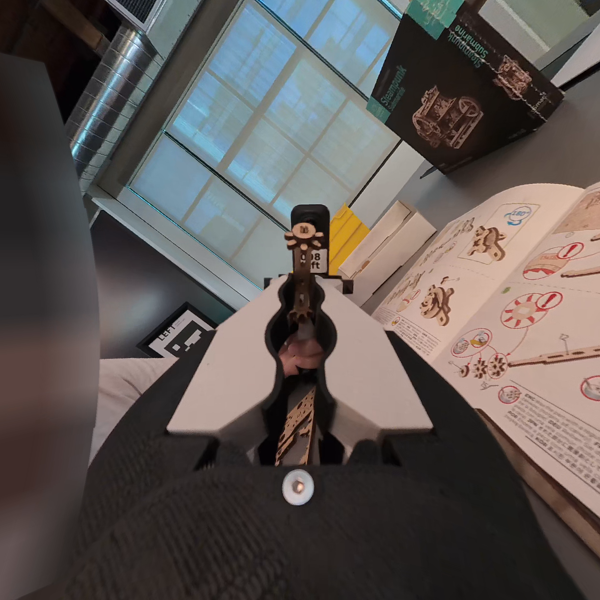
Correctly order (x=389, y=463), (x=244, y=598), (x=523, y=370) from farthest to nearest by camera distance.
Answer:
1. (x=523, y=370)
2. (x=389, y=463)
3. (x=244, y=598)

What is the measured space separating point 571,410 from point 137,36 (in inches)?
119.04

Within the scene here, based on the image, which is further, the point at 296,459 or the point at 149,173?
the point at 149,173

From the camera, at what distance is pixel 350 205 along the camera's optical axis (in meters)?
2.927

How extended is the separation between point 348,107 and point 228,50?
4.349 ft

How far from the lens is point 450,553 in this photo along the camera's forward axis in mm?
42

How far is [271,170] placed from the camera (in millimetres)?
2912

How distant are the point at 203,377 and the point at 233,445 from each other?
0.080ft

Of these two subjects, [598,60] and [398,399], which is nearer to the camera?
[398,399]

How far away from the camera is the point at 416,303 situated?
0.672 ft

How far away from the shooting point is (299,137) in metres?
2.842

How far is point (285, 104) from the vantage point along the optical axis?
9.156 feet

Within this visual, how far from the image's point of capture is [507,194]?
0.637 feet

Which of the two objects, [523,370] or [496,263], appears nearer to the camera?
[523,370]

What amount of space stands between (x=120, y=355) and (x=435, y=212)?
186.1cm

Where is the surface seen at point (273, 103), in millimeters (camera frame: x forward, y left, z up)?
(2790, 271, 2046)

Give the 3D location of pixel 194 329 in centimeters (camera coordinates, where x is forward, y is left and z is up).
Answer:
(99.8, 39.3, -11.0)

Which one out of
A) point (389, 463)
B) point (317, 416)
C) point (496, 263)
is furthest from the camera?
point (496, 263)

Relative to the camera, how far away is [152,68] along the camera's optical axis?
2.154 m

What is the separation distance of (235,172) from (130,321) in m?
2.043

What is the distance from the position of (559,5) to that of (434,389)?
3.901 metres

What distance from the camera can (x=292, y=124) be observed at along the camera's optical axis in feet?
9.259

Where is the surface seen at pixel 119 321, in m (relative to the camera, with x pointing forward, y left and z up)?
(1.605, 1.079, -0.131)
